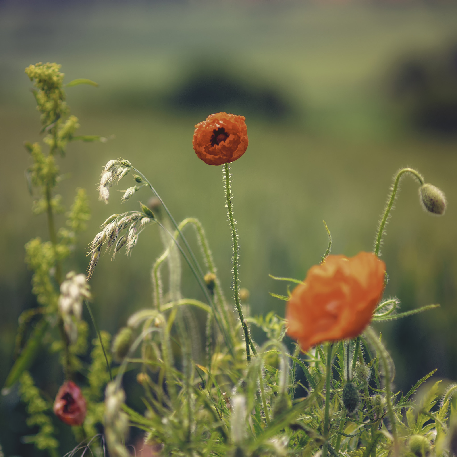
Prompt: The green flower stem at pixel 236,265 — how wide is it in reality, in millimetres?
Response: 3 millimetres.

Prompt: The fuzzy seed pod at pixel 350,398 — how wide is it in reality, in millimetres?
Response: 10 millimetres.

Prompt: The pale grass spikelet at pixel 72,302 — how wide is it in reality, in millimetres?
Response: 17 millimetres.

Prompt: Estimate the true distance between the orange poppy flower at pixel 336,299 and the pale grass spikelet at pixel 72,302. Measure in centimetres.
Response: 14.1 centimetres.

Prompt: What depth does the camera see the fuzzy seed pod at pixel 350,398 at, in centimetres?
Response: 32.4 centimetres.

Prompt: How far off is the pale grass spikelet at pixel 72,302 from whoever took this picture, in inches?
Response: 11.2 inches.

